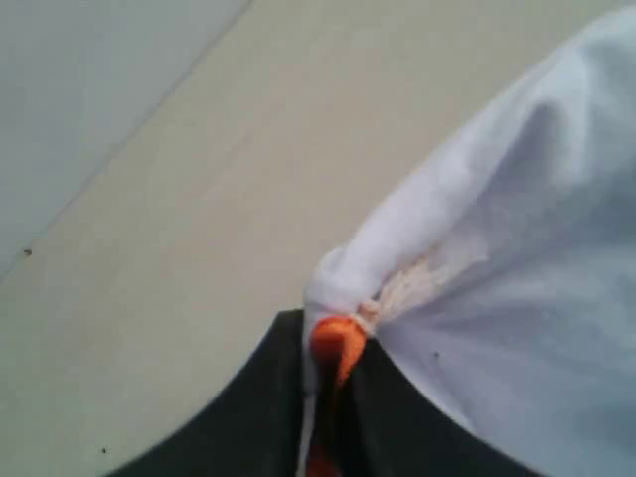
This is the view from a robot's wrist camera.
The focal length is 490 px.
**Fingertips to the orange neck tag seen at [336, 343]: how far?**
About 2.9 cm

